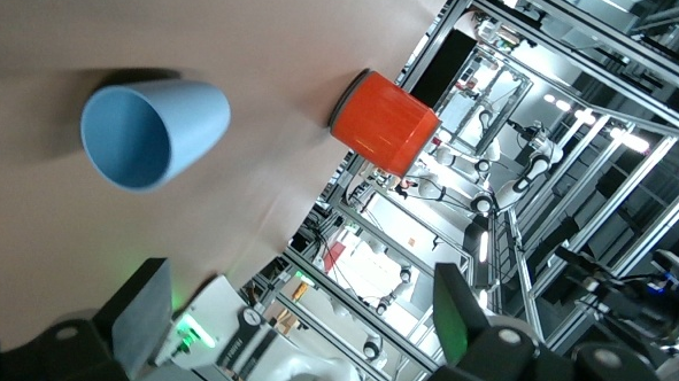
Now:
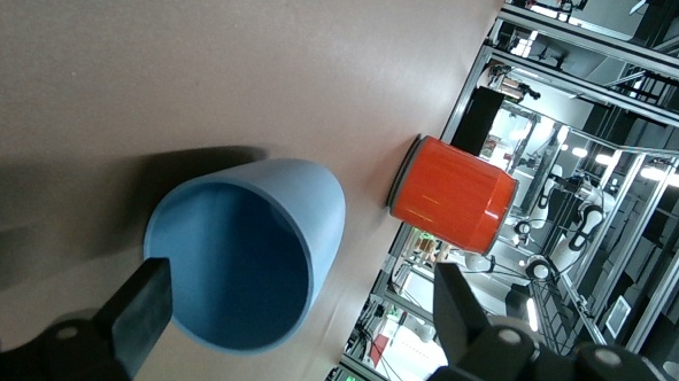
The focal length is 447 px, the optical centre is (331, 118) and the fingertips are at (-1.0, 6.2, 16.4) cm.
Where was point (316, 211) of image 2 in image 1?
[189, 118]
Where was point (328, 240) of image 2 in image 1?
[194, 138]
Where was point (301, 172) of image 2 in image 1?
[189, 91]
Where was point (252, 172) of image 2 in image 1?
[149, 87]
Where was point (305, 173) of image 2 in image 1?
[192, 92]
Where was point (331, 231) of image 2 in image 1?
[201, 133]
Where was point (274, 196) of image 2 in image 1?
[155, 105]
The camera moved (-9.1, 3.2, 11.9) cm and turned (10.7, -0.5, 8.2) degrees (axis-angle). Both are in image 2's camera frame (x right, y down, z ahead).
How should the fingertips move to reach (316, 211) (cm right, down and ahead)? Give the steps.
In image 1: (189, 118)
Lens distortion: small
Without the rotation = (189, 118) rotated by (-10.7, 0.5, -8.2) degrees = (198, 223)
Disparity in x = 198 - 316 = -118 px
Pixels from centre = 198 - 331 = -133 px
Depth = (focal length · move right - pixels from centre · move ahead) / disparity = (447 · (-9.1) - (-133) · 11.9) / (-118) = (-4067.7 - (-1582.7)) / (-118) = -2485 / (-118) = 21.1 cm
Right of the camera = (x - centre x) · depth / focal length = (316 - 331) · 21.1 / 447 = -0.7 cm
Down from the camera = (y - centre y) · depth / focal length = (211 - 118) · 21.1 / 447 = 4.4 cm
From the fingertips = (right, down, depth) - fingertips = (-0.7, 4.4, 21.1) - (-1.0, 6.2, 16.4) = (0.3, -1.8, 4.7) cm
Between the fingers? no
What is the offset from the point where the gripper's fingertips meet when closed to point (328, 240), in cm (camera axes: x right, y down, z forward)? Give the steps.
In image 1: (194, 138)
Lens distortion: small
Without the rotation = (194, 138) rotated by (-10.7, 0.5, -8.2) degrees = (205, 243)
Disparity in x = 205 - 328 = -123 px
Pixels from centre = 205 - 331 = -126 px
Depth = (focal length · move right - pixels from centre · move ahead) / disparity = (447 · (-9.1) - (-126) · 11.9) / (-123) = (-4067.7 - (-1499.4)) / (-123) = -2568.3 / (-123) = 20.9 cm
Right of the camera = (x - centre x) · depth / focal length = (328 - 331) · 20.9 / 447 = -0.1 cm
Down from the camera = (y - centre y) · depth / focal length = (240 - 118) · 20.9 / 447 = 5.7 cm
From the fingertips = (right, down, depth) - fingertips = (-0.1, 5.7, 20.9) - (-1.0, 6.2, 16.4) = (0.9, -0.5, 4.5) cm
Between the fingers? no
